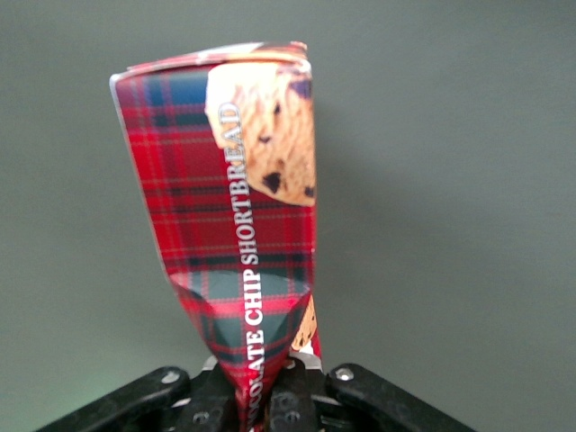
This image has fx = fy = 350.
Looking at the box at (238, 226) and the spot at pixel (446, 52), the one further back is the spot at pixel (446, 52).
Looking at the spot at pixel (334, 395) and the spot at pixel (380, 40), the one further back is the spot at pixel (380, 40).
Looking at the spot at pixel (533, 295) and the spot at pixel (373, 94), the one further back is the spot at pixel (533, 295).
